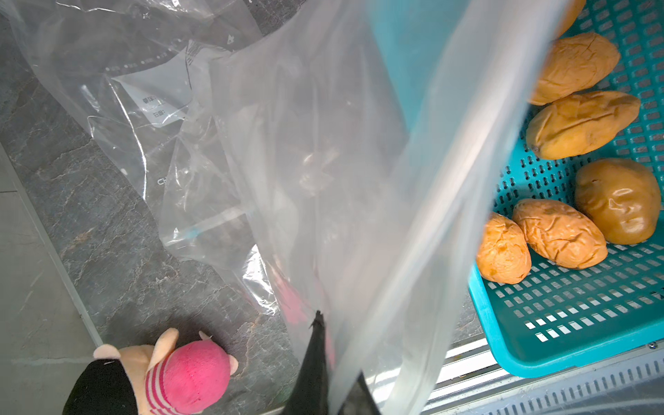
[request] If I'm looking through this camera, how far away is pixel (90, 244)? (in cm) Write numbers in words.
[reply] thirty-three centimetres
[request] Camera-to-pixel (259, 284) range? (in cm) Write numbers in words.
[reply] thirty-two centimetres
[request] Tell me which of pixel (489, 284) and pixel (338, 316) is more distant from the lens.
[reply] pixel (489, 284)
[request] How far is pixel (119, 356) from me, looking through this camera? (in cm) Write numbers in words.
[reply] twenty-nine centimetres
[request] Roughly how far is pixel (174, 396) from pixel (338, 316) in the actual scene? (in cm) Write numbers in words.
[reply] thirty-two centimetres
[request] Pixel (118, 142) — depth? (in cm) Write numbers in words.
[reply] thirty-one centimetres
